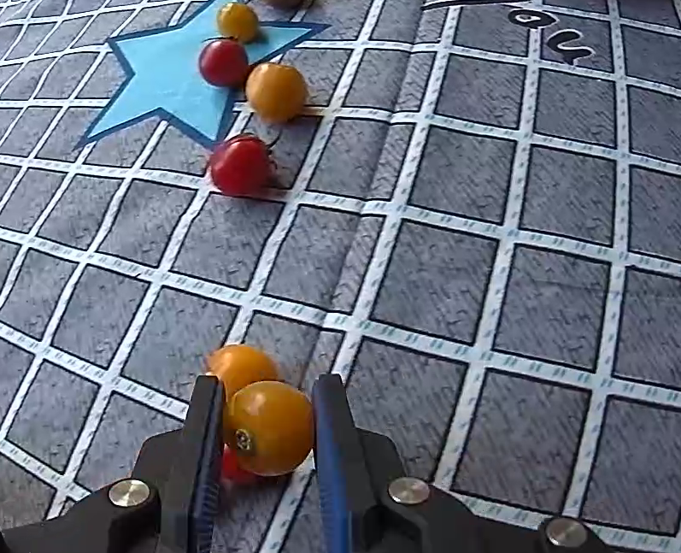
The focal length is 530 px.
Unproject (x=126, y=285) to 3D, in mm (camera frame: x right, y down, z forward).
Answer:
(-82, 4, 190)

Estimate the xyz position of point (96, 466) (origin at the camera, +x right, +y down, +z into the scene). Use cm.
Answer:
(-8.1, 6.6, 15.8)

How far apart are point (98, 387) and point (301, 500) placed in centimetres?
8.5

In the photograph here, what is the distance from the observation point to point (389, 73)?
210 mm

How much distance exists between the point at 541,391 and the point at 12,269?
0.219 meters

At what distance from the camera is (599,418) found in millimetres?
138

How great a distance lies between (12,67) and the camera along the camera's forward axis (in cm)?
29.3

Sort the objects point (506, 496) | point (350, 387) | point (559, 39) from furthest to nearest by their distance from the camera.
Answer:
point (559, 39), point (350, 387), point (506, 496)

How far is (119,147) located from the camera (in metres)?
0.226

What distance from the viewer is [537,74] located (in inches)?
7.74

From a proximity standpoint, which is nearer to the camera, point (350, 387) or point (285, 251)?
point (350, 387)

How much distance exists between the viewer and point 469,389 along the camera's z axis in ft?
0.492

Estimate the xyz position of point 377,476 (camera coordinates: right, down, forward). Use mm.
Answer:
(7, 34, 85)

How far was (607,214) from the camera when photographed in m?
0.164

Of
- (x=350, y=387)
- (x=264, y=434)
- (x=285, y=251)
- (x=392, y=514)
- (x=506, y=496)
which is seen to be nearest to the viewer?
(x=392, y=514)

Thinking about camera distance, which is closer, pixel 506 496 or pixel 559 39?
pixel 506 496

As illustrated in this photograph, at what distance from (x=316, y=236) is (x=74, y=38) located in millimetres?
241

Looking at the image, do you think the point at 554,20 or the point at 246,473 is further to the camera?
the point at 554,20

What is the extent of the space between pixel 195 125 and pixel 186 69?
0.044 m

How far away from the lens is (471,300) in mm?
162

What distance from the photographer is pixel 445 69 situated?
0.204m

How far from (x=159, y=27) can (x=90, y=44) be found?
0.050 metres

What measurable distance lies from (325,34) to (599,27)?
132mm
